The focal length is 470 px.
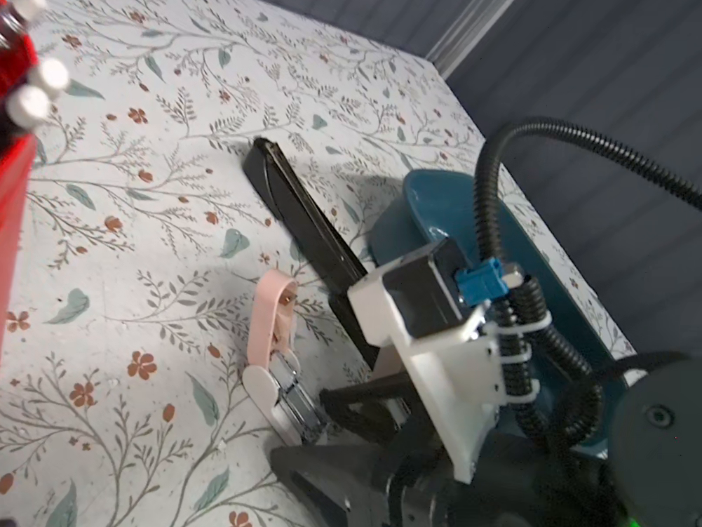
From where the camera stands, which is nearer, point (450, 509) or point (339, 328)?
point (450, 509)

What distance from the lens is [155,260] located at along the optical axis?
29.2 cm

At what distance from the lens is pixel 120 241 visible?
0.924 feet

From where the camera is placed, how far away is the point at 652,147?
0.745 metres

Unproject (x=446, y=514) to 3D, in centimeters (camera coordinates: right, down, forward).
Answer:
(3.8, 10.1, 21.4)

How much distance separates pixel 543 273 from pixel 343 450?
331 millimetres

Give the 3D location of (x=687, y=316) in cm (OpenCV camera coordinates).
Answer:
(42.7, 6.7, 72.3)

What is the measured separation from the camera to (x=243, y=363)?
295 mm

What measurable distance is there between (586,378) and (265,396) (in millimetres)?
161

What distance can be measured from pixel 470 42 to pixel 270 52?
487 mm

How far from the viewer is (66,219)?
10.39 inches

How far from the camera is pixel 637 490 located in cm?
14.5

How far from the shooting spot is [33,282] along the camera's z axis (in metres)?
0.231

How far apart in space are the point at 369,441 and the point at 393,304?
0.444 ft

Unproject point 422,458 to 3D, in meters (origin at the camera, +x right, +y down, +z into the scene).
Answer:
(0.029, 0.081, 0.219)

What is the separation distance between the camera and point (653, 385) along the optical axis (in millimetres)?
160

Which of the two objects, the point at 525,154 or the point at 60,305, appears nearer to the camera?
the point at 60,305

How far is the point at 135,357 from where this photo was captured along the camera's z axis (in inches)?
9.79

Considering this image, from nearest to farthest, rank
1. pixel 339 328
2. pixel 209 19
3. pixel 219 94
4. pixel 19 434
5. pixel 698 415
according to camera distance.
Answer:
pixel 698 415, pixel 19 434, pixel 339 328, pixel 219 94, pixel 209 19

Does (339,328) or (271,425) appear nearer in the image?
(271,425)

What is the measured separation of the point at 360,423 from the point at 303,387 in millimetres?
42

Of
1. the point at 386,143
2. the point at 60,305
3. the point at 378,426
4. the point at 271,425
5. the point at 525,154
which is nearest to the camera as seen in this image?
the point at 60,305

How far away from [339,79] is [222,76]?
7.62 inches
